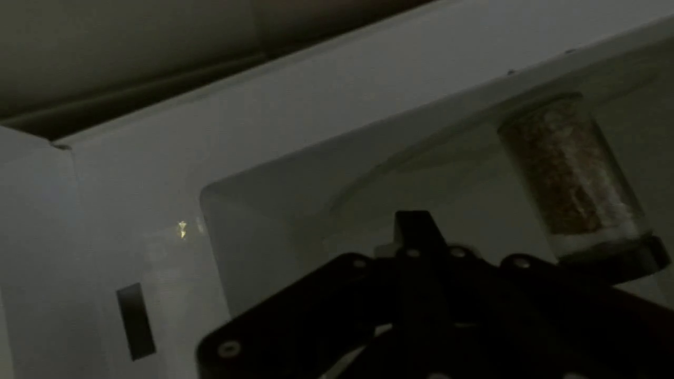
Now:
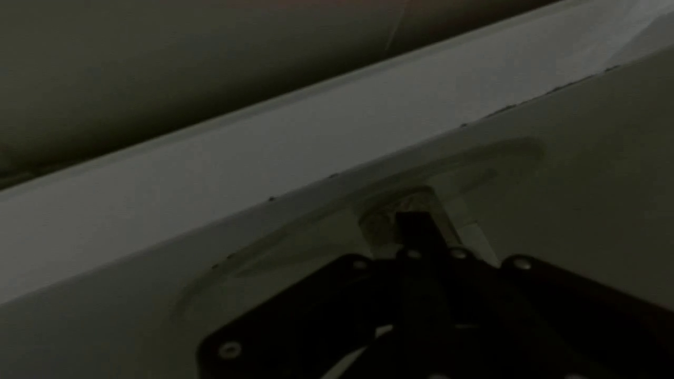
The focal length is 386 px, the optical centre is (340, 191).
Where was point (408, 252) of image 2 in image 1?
on the gripper
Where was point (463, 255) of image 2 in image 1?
on the gripper
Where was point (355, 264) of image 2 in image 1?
on the gripper
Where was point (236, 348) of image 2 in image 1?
on the gripper
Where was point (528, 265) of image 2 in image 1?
on the gripper
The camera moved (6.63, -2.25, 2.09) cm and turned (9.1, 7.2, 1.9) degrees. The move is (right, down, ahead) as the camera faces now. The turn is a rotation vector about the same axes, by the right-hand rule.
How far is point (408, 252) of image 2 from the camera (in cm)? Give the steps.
In image 1: it moves with the camera, so can't triangulate
Estimated depth ≈ 12.7 cm
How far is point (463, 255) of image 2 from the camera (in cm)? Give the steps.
In image 1: it moves with the camera, so can't triangulate
Estimated depth ≈ 12.7 cm
